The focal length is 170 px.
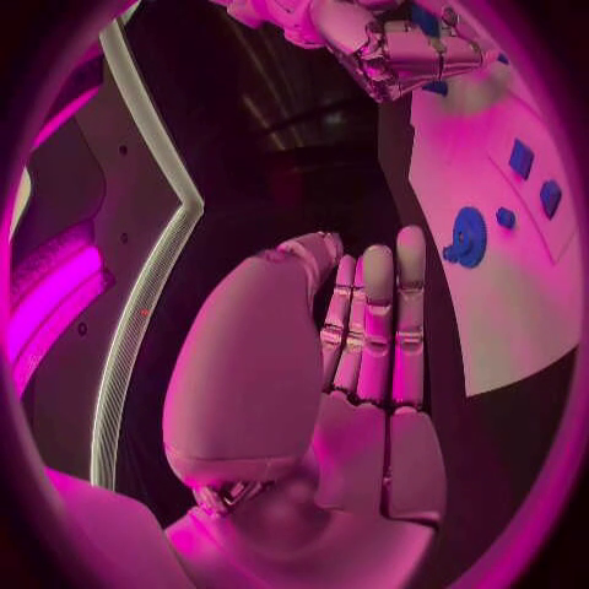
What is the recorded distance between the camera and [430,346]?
279mm

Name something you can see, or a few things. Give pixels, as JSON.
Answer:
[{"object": "board", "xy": [491, 296]}]
